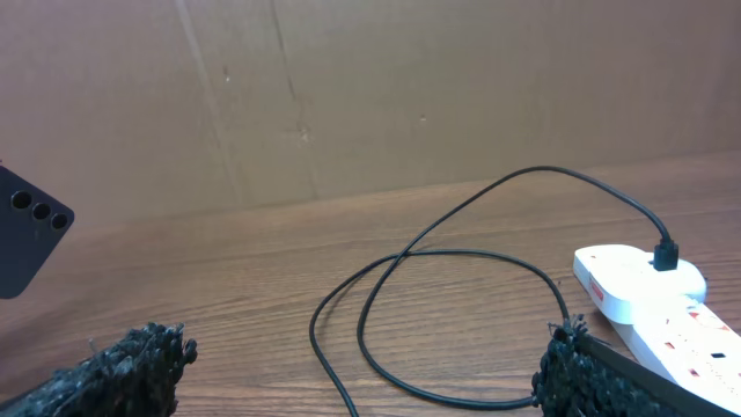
Operator: Relative to the gripper, how far over to the left or right is the connector?
Robot: Right: 21.5 centimeters.
Operator: What's the horizontal offset of the power strip @ (683, 343) from the tool tip in this view?
Robot: Right: 21.7 centimeters.
